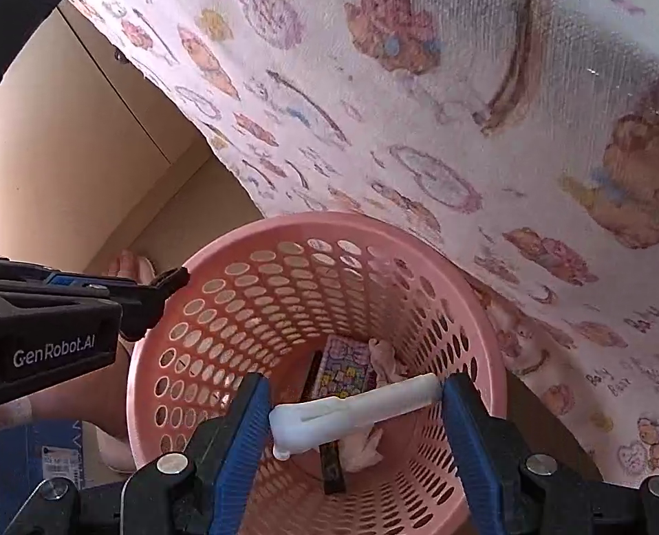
depth at the bear-print cloth at (564,84): 58 millimeters
viewer distance to the white plastic stick at (377,401): 117 millimeters
nearer item, the surface at (424,195) vs the surface at (483,145): the surface at (483,145)
farther-by the surface at (136,448) vs the surface at (383,165): 87 millimeters
the surface at (34,286) distance to camera: 89 millimeters
the surface at (404,508) distance to camera: 271 millimeters
the surface at (376,289) camera depth: 339 millimeters
straight-line distance the surface at (483,145) to the bear-print cloth at (564,84): 33 millimeters
